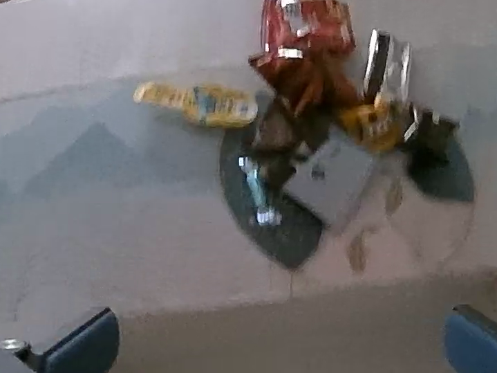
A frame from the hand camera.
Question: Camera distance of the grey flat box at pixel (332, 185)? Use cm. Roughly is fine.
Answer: 45

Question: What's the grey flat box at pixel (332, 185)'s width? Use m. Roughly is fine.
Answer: 0.06

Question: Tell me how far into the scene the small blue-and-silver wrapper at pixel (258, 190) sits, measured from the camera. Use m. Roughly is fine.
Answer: 0.45

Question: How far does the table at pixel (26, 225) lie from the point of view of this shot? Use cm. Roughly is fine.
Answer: 41

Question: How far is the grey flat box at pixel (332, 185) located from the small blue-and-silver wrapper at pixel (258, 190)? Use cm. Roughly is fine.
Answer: 6

